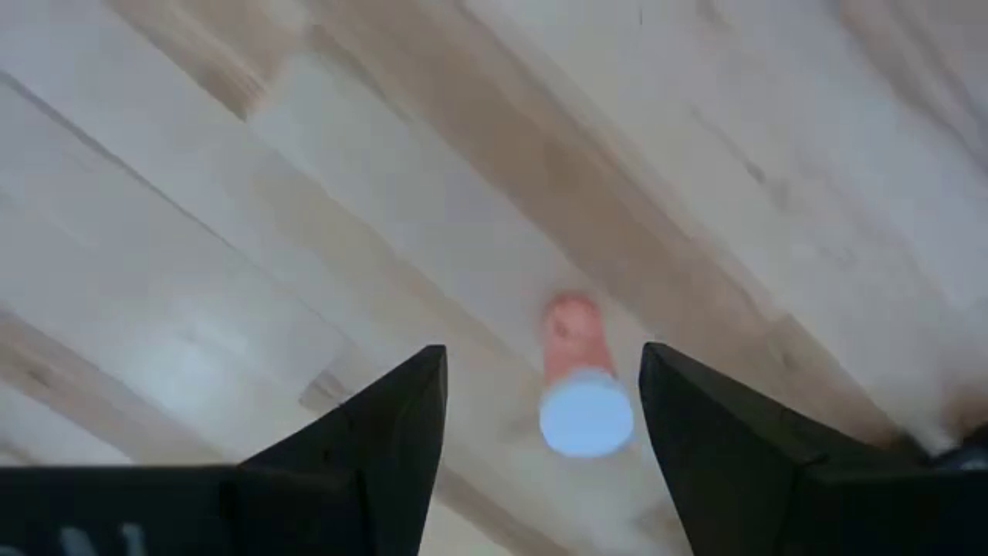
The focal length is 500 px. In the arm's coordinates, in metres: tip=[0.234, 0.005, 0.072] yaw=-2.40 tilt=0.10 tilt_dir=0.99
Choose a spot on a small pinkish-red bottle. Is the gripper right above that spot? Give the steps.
Small pinkish-red bottle: at (579, 376)
Spot straight below the gripper: (550, 245)
Error right in the picture ~ 0.009 m
Error up in the picture ~ -0.019 m
Picture right, in the arm's axes = (cos(yaw), sin(yaw)) = (cos(-2.40), sin(-2.40)) = (-0.737, -0.675)
Picture up, in the arm's axes = (-sin(yaw), cos(yaw)) = (0.675, -0.737)
Move = error right * picture right + error up * picture up = 0.009 * (-0.737, -0.675) + (-0.019) * (0.675, -0.737) = (-0.019, 0.008) m
New position = tip + move = (0.234, 0.005) + (-0.019, 0.008) = (0.215, 0.013) m
Distance to move = sqrt((-0.019)**2 + 0.008**2) = 0.021 m
Lined up (within 0.02 m)? 0.021 >= 0.02, so no
